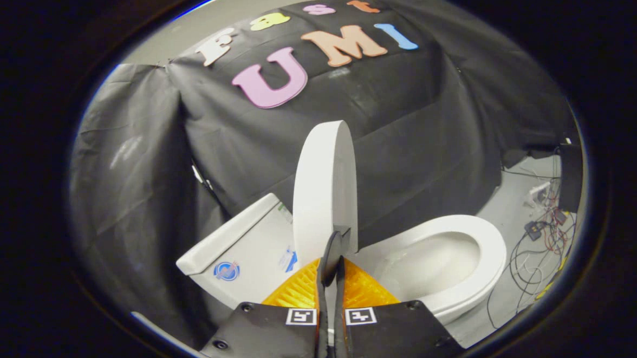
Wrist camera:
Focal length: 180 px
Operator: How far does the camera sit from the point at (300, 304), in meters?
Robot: 0.071
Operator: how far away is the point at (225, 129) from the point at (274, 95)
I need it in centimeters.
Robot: 25.9
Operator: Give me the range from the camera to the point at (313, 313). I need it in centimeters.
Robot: 5.8
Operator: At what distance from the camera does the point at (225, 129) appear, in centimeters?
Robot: 64.8
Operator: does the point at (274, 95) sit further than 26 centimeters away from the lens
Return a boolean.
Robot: True
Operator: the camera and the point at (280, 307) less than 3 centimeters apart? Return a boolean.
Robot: False
